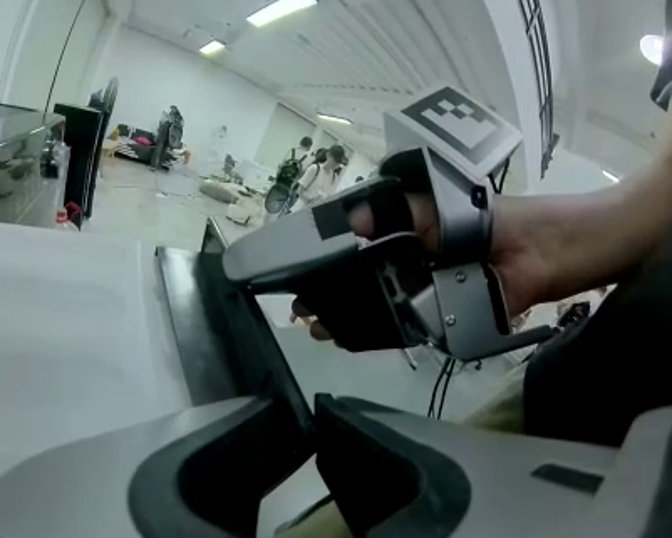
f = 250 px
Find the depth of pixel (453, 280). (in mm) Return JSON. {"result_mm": 125}
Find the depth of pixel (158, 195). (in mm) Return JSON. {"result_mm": 3122}
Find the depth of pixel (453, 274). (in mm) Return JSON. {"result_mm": 126}
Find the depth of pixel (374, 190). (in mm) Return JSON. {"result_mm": 128}
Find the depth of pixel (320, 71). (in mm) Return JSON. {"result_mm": 3415}
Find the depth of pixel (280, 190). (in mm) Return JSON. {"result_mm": 3545}
